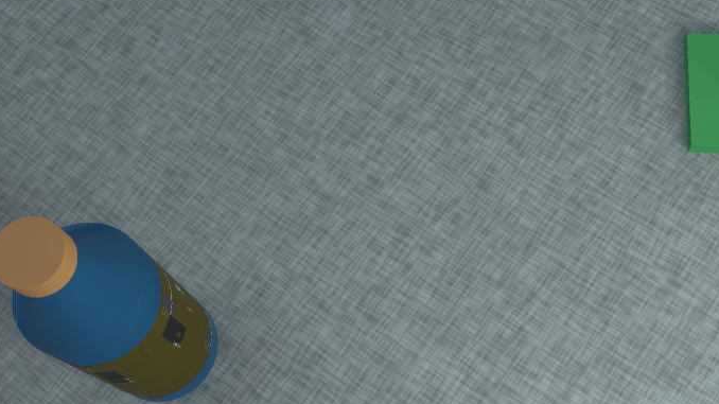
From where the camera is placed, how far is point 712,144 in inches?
21.44

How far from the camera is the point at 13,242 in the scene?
38.3 centimetres

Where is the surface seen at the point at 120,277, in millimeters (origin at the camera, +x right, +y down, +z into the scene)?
(-103, 32, 415)

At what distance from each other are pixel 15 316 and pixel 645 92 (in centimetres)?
37.3

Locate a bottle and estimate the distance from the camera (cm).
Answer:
(104, 306), 40.9 cm

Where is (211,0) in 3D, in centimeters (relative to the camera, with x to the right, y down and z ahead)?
(-9.6, -13.0, 62.5)

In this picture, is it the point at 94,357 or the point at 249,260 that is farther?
the point at 249,260

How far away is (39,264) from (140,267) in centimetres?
5.6

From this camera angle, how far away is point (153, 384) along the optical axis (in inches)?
19.39

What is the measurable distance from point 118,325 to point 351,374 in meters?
0.156

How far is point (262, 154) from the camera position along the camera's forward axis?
0.583 metres

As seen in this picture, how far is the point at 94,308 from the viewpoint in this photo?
40.6 cm

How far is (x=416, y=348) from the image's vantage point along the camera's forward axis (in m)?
0.531

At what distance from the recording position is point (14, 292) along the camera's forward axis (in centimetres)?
41.4

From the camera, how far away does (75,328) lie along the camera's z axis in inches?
16.05

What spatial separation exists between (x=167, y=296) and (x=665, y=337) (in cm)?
26.8
